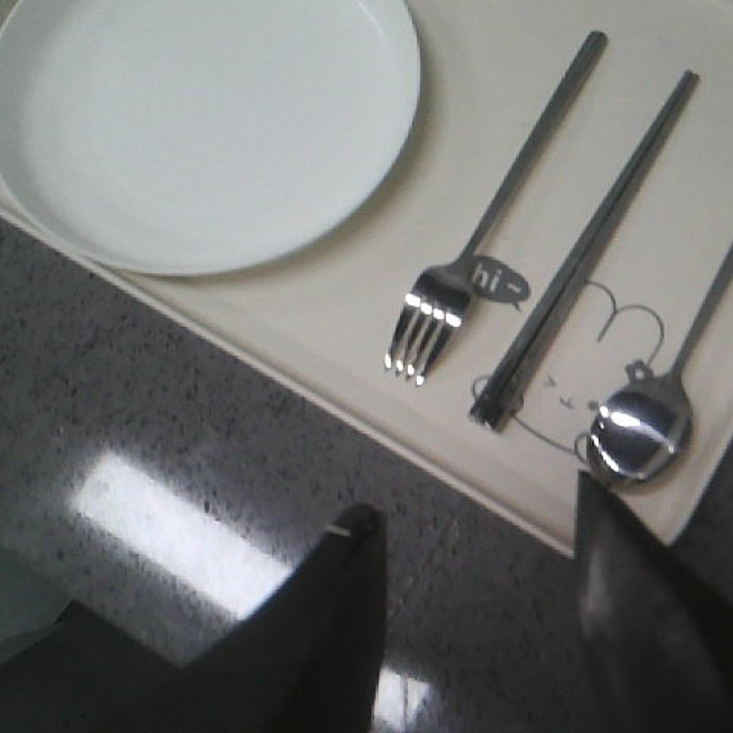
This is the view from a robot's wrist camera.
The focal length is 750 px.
Suppose a robot must pull the steel spoon @ <643, 426>, not push it, so it ends up further off-centre in the image. Which side of the steel spoon @ <643, 426> should the gripper hold, right or left?
Options: right | left
right
For the slowest grab of the round white plate @ <174, 136>, should the gripper parked at the left or right edge of the picture be used?
Options: right | left
right
